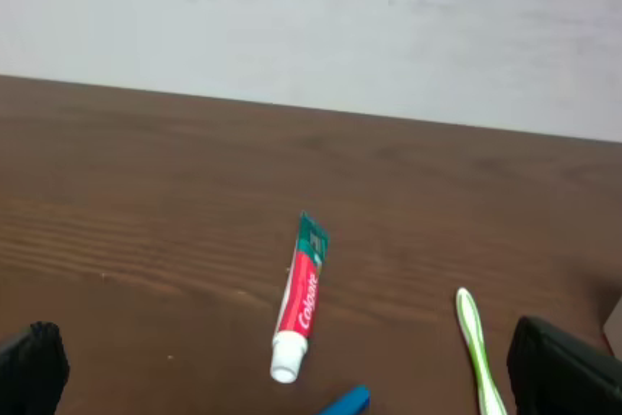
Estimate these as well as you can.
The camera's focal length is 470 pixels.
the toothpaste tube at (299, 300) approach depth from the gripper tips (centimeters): 16.7
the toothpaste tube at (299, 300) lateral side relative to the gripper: right
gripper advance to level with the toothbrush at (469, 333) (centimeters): 15.9
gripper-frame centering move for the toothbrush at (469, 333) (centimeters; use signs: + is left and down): [-12.7, 15.3]
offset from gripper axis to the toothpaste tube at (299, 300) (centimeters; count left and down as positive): [-1.5, 13.2]
